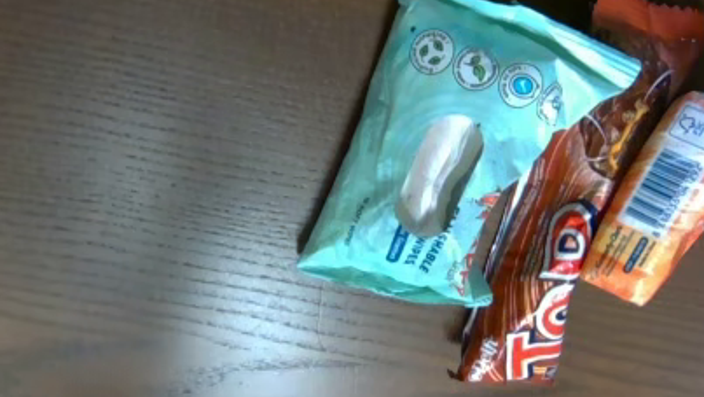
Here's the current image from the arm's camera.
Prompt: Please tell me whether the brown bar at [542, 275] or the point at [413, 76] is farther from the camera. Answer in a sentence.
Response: The brown bar at [542, 275] is further away.

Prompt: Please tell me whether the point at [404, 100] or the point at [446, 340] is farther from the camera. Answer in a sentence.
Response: The point at [446, 340] is further away.

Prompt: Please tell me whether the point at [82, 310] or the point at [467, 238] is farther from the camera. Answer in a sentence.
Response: The point at [82, 310] is further away.

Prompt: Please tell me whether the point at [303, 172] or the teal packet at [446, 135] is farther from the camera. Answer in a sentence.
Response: The point at [303, 172] is further away.

